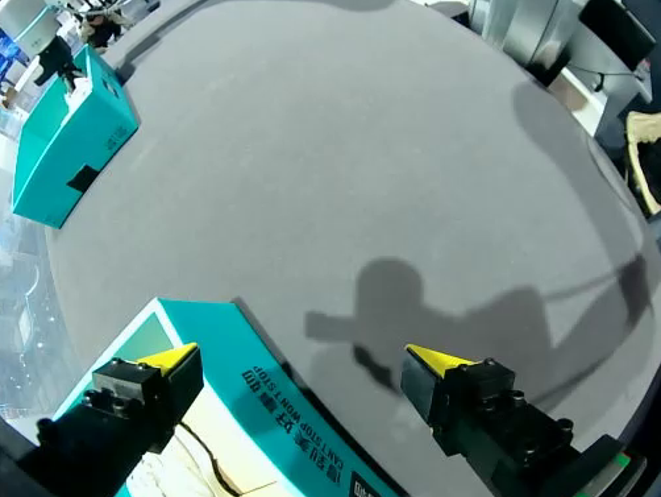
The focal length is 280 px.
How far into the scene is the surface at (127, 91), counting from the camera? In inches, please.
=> Approximately 17.4 inches.
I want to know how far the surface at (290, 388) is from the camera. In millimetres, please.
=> Roughly 270 millimetres from the viewpoint.
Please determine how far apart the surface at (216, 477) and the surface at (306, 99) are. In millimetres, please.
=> Somewhere around 540 millimetres.
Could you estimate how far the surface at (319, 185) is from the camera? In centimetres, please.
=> Roughly 33.3 centimetres from the viewpoint.
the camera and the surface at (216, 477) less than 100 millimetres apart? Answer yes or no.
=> No
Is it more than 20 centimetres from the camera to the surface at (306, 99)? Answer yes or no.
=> Yes
